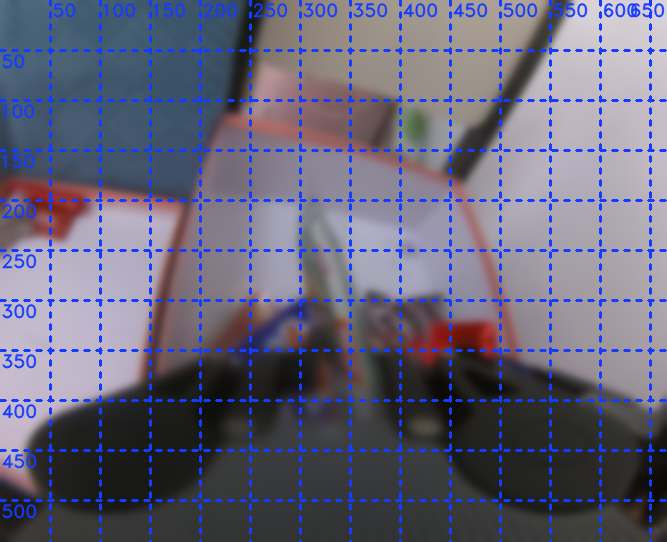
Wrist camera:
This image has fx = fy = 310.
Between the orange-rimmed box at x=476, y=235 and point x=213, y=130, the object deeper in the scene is the orange-rimmed box at x=476, y=235.
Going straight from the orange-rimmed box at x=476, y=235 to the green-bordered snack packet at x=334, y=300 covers 25.8 cm.
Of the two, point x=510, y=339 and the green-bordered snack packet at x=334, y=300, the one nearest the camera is the green-bordered snack packet at x=334, y=300.
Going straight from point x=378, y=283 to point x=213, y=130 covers 25.3 cm.
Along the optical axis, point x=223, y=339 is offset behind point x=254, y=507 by 23.6 cm.
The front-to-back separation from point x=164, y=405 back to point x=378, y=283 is 31.9 cm.
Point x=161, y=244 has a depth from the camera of 30.4 cm.
